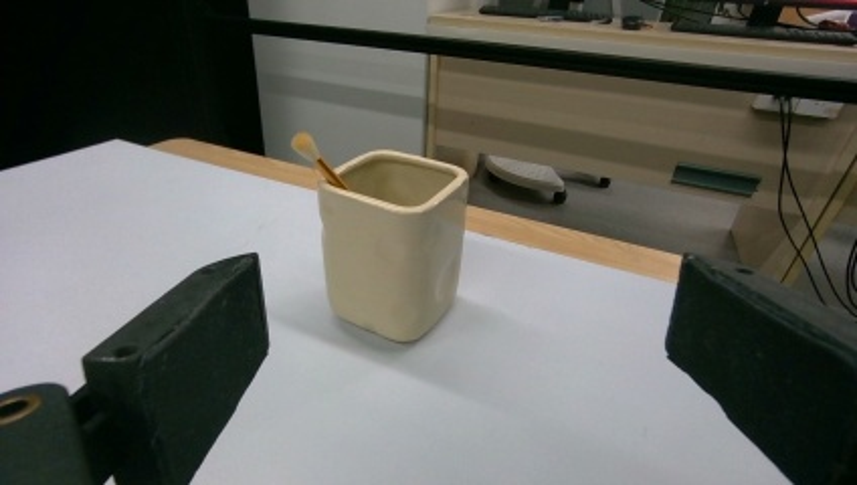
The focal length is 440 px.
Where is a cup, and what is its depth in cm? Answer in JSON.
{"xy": [391, 219], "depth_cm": 25.0}
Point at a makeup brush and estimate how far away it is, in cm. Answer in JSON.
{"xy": [304, 146], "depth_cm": 25.6}
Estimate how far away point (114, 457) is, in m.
0.061
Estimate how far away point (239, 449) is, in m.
0.232
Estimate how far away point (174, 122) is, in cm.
154.8
